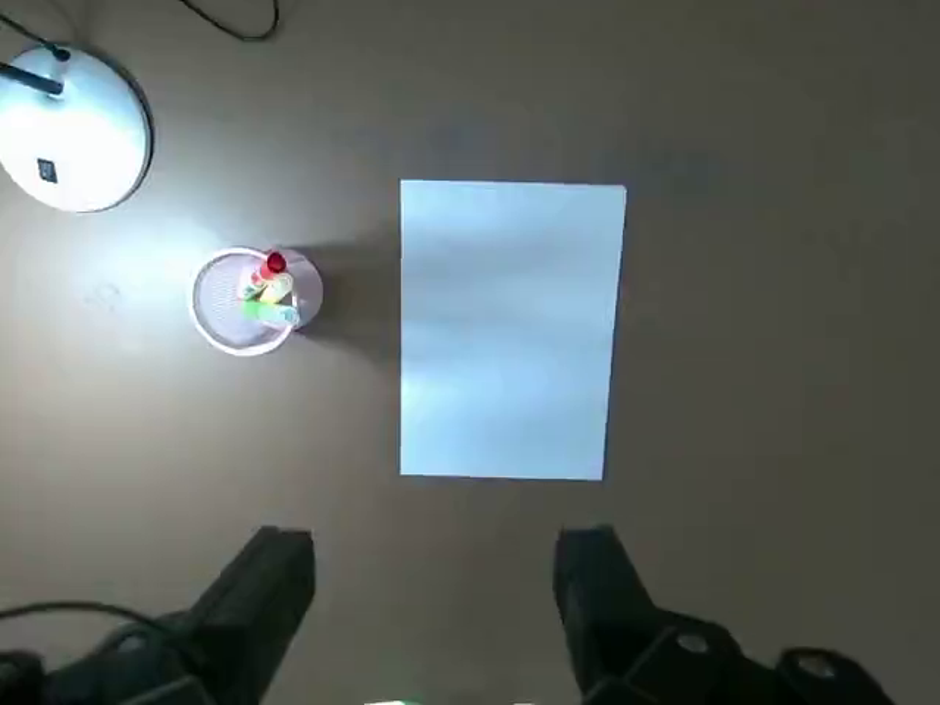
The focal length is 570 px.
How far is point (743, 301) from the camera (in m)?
0.56
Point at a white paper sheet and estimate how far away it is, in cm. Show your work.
Location: (510, 331)
Opposite edges: (504, 477), (513, 182)
Size in pixels = sqrt((513 - 504)^2 + (477 - 182)^2) = 295 px
Physical size ≈ 29.8 cm
Distance = focal length * physical size / size in pixels = 570 * 29.8 / 295 = 57.6 cm
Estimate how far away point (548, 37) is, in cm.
50.5
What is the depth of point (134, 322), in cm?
55.8
